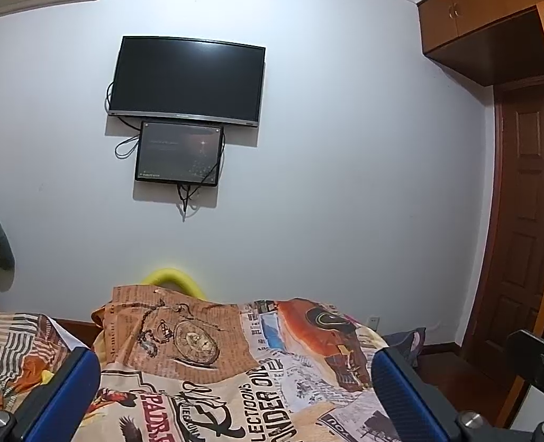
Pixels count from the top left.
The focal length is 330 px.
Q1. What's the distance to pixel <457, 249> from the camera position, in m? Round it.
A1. It's 2.05 meters away.

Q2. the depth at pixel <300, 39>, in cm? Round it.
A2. It's about 165 centimeters away.

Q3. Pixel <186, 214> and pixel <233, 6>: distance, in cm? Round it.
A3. It's about 121 centimeters.

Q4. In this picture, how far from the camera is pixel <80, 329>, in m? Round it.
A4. The depth is 0.92 meters.

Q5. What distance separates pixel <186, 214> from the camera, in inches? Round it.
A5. Roughly 62 inches from the viewpoint.

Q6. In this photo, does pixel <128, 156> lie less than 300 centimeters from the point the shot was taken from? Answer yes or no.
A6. Yes.

